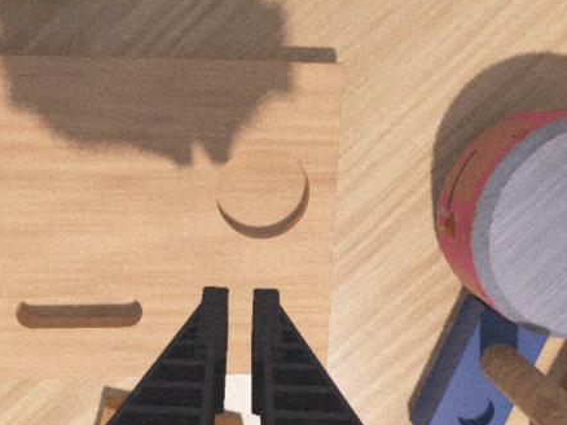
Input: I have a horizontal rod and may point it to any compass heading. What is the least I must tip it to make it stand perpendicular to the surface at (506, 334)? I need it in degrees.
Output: ~90°.
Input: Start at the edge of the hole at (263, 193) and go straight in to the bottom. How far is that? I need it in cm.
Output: ~0.5cm.
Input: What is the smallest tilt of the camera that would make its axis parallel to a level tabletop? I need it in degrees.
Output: ~73°.
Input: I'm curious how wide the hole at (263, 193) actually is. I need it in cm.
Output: ~3.6cm.
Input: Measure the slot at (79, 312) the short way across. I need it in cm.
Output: ~1.3cm.
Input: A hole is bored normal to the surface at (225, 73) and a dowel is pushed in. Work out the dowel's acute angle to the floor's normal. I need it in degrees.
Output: ~0°.
